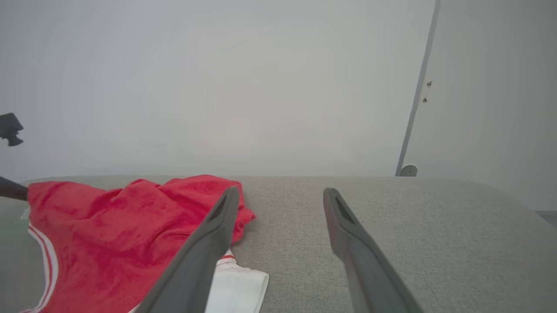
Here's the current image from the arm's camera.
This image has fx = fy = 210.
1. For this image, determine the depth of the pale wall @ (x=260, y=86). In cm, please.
48 centimetres
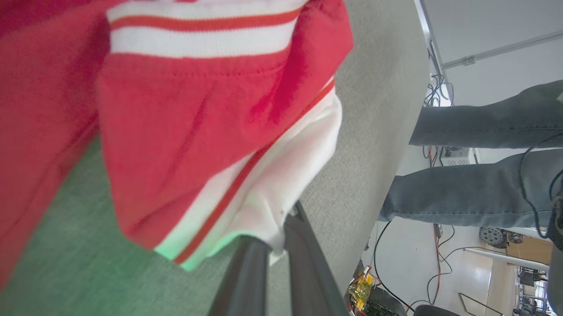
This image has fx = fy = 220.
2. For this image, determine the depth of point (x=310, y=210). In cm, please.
16 centimetres
